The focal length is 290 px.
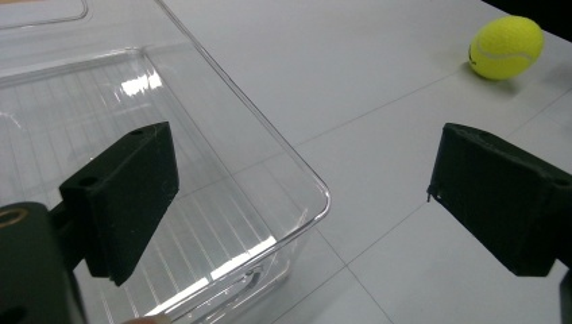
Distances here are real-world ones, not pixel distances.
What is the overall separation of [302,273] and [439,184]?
97 mm

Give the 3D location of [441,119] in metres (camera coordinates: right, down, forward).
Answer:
(0.150, -0.041, 0.281)

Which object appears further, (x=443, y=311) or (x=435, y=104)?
(x=435, y=104)

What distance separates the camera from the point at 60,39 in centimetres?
26.7

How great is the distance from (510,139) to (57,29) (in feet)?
1.457

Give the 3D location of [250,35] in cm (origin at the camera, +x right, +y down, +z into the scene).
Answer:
(-4.0, -13.9, 32.2)

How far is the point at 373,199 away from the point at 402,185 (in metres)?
0.030

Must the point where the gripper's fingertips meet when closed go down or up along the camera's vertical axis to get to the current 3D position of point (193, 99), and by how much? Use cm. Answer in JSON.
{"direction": "up", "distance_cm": 4.6}

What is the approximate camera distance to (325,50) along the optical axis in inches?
12.92

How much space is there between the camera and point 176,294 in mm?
143

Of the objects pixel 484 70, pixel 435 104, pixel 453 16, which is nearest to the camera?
pixel 435 104

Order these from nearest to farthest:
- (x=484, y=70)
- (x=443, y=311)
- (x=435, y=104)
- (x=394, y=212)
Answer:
(x=443, y=311) < (x=394, y=212) < (x=435, y=104) < (x=484, y=70)

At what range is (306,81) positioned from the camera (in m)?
0.283

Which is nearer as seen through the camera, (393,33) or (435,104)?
(435,104)

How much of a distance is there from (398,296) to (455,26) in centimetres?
44.1

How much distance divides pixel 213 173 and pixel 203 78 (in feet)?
0.199

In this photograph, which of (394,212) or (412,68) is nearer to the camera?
(394,212)

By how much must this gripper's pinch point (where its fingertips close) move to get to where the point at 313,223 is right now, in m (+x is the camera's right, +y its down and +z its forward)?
(0.006, 0.028, 0.006)

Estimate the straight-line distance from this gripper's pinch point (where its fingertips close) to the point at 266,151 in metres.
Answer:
0.044

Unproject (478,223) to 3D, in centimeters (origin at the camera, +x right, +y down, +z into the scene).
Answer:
(5.1, 1.6, 7.7)

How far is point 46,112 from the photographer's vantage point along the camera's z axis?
0.209 metres

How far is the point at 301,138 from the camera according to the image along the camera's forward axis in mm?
231

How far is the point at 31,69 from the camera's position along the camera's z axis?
237 millimetres

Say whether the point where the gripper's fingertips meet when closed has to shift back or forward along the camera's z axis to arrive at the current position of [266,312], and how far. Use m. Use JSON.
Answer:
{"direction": "forward", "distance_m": 0.037}

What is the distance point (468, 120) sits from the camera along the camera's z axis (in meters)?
0.287

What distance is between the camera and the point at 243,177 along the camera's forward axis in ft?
0.632

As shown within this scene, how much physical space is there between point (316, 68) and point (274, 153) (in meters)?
0.189
